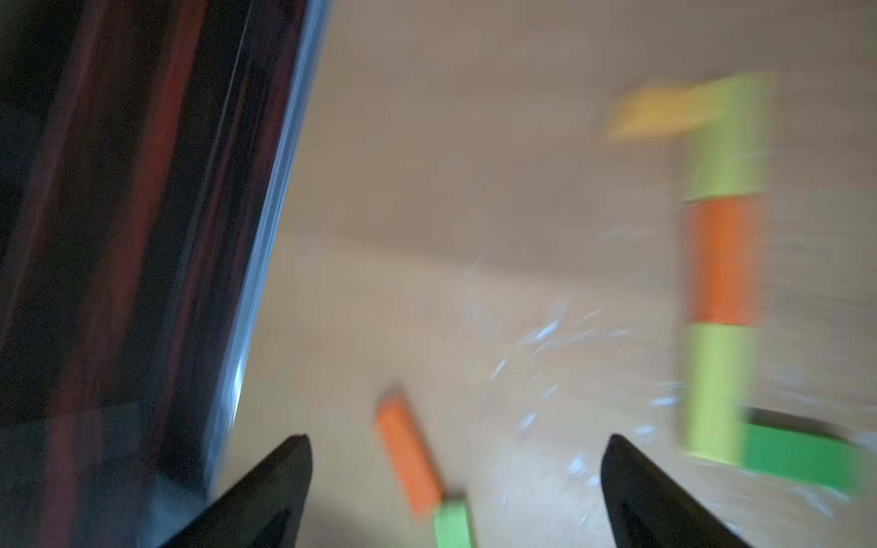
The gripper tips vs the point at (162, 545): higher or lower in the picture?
Higher
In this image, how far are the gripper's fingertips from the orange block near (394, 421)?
Approximately 7.7 inches
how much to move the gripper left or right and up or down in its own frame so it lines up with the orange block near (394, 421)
1.9 inches left, 5.6 inches down
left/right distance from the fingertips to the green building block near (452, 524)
0.1 inches right
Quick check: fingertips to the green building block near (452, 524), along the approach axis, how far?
Approximately 3.1 inches
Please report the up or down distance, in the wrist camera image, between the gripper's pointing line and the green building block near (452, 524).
7.8 inches down
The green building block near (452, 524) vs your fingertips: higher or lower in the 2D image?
Lower
